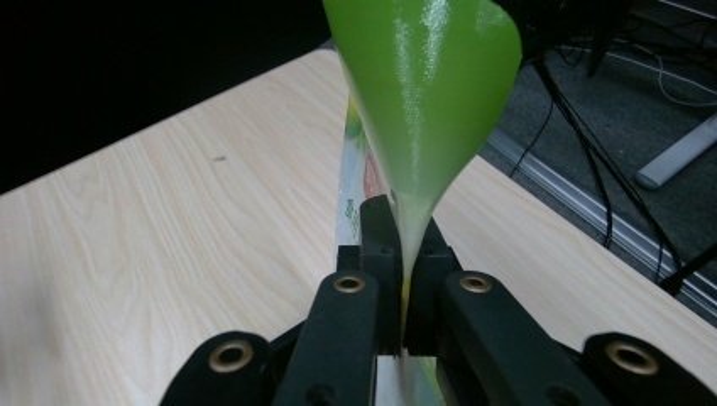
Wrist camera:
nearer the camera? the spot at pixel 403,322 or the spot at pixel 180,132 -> The spot at pixel 403,322
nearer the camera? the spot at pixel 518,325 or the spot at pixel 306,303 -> The spot at pixel 518,325
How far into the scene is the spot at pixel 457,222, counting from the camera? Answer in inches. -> 13.5 inches
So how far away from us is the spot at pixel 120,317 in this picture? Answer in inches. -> 12.1 inches
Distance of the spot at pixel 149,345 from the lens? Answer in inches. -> 11.5 inches
